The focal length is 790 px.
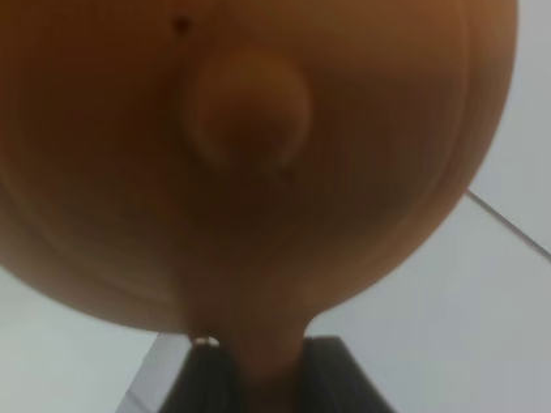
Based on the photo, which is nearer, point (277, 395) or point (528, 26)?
point (277, 395)

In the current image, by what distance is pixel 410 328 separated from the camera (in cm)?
54.4

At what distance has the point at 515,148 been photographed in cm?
46.1

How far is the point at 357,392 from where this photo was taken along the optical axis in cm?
9.9

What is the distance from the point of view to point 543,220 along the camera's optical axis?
18.30 inches

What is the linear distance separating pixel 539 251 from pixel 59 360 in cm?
29.2

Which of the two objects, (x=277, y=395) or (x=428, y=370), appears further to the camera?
(x=428, y=370)

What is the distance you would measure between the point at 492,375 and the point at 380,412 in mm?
448

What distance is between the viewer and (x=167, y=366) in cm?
71.0

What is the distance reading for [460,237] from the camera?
0.502m

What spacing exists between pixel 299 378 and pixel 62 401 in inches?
18.71

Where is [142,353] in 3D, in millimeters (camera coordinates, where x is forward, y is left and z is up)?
(628, 104, -116)

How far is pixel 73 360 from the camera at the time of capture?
505 mm

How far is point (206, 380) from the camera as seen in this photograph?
0.100 metres

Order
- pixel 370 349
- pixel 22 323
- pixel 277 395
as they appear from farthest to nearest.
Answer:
pixel 370 349, pixel 22 323, pixel 277 395

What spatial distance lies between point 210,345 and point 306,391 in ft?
0.049

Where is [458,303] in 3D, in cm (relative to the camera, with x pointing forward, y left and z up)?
(51.6, -11.6, -6.1)
